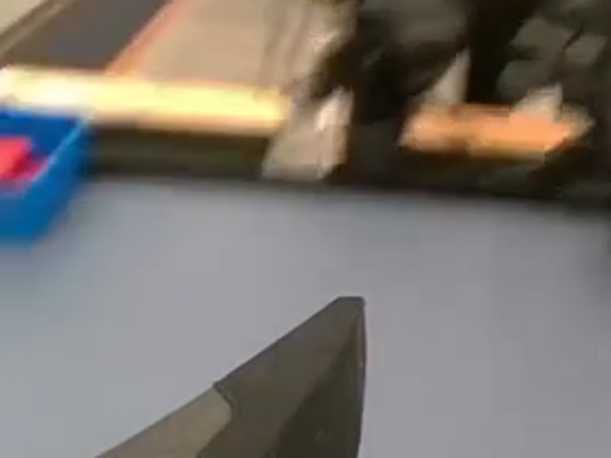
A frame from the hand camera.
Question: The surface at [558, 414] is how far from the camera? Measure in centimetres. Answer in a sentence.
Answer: In this image, the depth of the surface at [558, 414] is roughly 40.1 cm.

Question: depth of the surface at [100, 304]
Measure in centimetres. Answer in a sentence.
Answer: The distance from the camera to the surface at [100, 304] is 48.2 cm.

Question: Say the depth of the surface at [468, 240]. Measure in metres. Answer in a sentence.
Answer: Seen from the camera, the surface at [468, 240] lies at a depth of 0.544 m.

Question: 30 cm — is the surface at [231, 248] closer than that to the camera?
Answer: no

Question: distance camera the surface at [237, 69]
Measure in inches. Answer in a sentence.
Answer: The surface at [237, 69] is at a depth of 111.2 in.

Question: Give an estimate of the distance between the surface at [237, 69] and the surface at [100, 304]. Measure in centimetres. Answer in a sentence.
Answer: Between the surface at [237, 69] and the surface at [100, 304], the distance is 243.7 cm.

